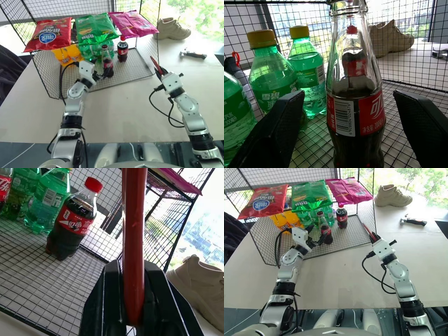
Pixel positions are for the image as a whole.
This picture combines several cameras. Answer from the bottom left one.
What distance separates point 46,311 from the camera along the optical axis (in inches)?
8.37

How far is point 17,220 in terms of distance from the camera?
0.34m

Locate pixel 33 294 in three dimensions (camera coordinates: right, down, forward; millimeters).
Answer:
(-101, 55, 224)

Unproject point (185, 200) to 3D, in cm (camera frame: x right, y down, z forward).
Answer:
(9.4, -6.5, 22.1)

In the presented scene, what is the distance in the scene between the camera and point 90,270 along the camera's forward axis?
0.36 m

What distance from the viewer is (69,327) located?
0.21 meters

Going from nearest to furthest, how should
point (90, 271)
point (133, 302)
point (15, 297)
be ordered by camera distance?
point (133, 302), point (15, 297), point (90, 271)

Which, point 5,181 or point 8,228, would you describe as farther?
point 8,228

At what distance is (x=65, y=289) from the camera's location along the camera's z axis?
0.878 feet

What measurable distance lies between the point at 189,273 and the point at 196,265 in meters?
0.03

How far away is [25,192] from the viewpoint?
31.4 cm

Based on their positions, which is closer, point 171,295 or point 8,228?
point 171,295

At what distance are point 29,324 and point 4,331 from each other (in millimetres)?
24

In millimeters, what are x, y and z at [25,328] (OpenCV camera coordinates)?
(-90, 81, 183)

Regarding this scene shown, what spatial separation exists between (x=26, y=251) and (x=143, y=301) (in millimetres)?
276

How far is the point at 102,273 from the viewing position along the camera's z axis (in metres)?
0.08

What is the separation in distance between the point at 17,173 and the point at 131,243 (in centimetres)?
31.7

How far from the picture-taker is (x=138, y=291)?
0.203ft

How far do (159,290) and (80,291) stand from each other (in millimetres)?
235

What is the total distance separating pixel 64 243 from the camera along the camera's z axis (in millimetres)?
305

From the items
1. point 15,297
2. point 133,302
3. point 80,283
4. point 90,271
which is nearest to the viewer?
point 133,302

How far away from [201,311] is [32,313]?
446 millimetres

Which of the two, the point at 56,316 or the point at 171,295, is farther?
the point at 56,316
